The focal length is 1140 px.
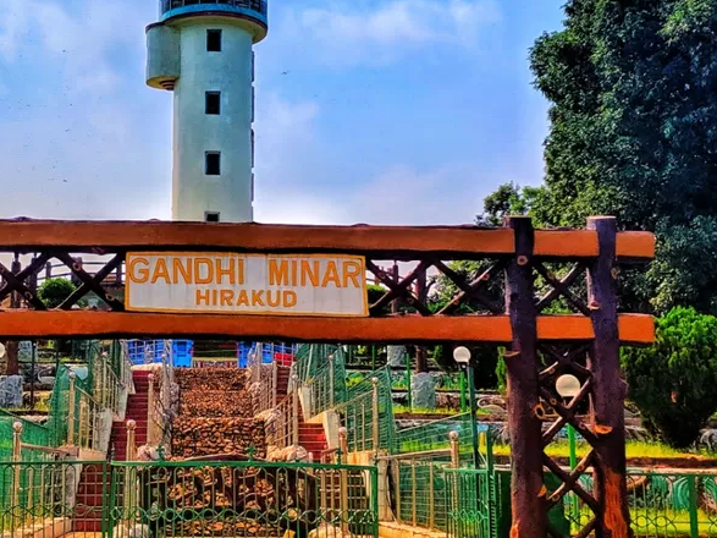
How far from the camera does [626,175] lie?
32.5 m

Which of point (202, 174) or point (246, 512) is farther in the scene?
point (202, 174)

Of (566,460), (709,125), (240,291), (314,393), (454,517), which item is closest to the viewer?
(240,291)

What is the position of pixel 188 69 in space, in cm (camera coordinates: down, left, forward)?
(-657, 559, 3691)

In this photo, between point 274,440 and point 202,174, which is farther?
point 202,174

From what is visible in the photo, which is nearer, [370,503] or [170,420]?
[370,503]

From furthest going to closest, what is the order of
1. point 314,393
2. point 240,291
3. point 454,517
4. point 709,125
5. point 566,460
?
point 709,125
point 314,393
point 566,460
point 454,517
point 240,291

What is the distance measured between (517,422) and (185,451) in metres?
12.6

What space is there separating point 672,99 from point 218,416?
15.8 m

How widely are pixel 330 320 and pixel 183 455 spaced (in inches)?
482

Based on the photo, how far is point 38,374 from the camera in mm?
33185

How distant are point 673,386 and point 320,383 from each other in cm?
780

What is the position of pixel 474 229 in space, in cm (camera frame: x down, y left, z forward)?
(-36, -100, 1014)

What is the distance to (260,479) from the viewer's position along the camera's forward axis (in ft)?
46.7

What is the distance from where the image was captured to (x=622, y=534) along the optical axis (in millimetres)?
10305

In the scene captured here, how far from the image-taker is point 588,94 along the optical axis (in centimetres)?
3593

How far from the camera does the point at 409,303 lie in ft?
35.5

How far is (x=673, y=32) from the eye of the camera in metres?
31.4

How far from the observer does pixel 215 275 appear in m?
9.78

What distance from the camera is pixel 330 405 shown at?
21478 mm

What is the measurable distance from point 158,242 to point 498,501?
4.07m

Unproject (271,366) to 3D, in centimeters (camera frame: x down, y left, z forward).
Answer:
(224, 205, 2673)

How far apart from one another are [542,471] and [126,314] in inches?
153
